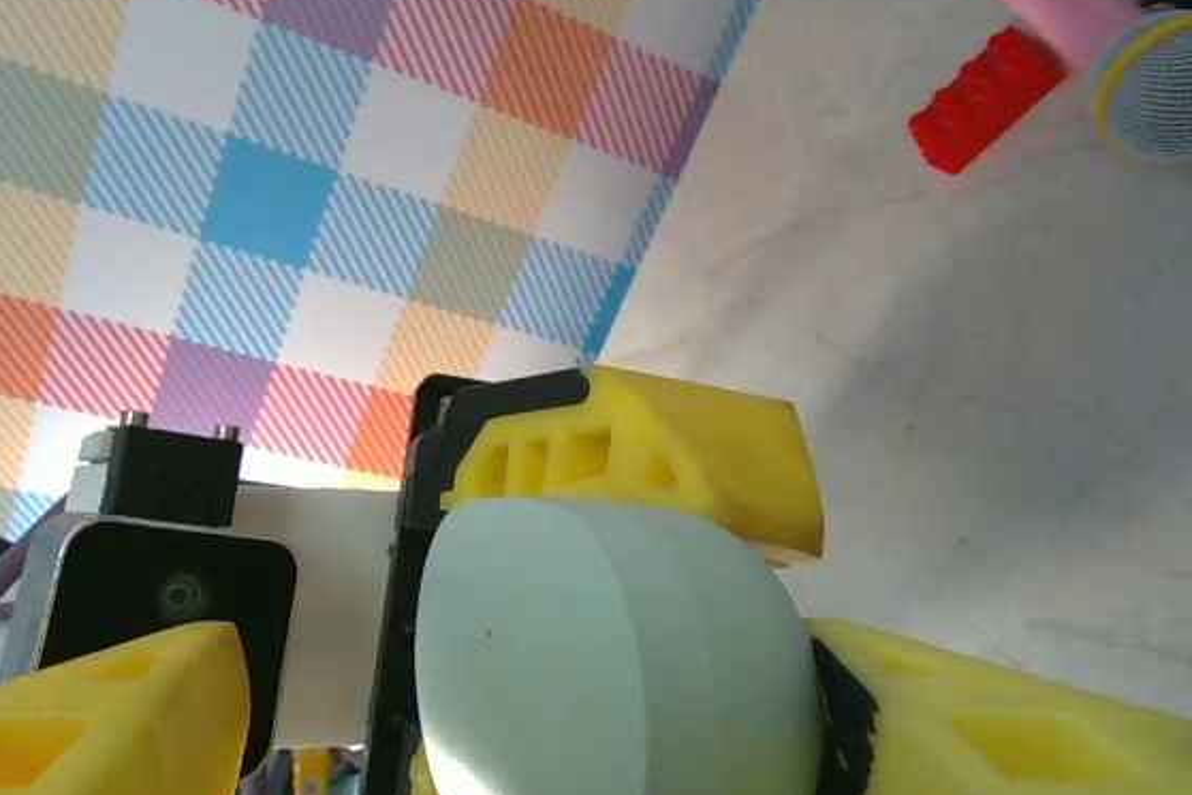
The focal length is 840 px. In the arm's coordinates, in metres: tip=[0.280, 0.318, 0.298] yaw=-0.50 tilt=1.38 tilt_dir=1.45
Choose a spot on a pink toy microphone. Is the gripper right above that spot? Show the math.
Pink toy microphone: at (1133, 54)
Going straight down, the gripper lands at: (511, 663)
Error right in the image ≈ 0.042 m
Error up in the image ≈ 0.235 m
Image right, in the arm's axes = (cos(yaw), sin(yaw)) = (cos(-0.50), sin(-0.50)) = (0.878, -0.479)
Image up, in the arm's axes = (-sin(yaw), cos(yaw)) = (0.479, 0.878)
Move = error right · image right + error up · image up = 0.042 · (0.878, -0.479) + 0.235 · (0.479, 0.878) = (0.149, 0.186) m
New position = tip + move = (0.280, 0.318) + (0.149, 0.186) = (0.429, 0.504) m
Length of the move = √(0.149² + 0.186²) = 0.238 m
Lined up (within 0.02 m)? 0.238 ≥ 0.02, so no
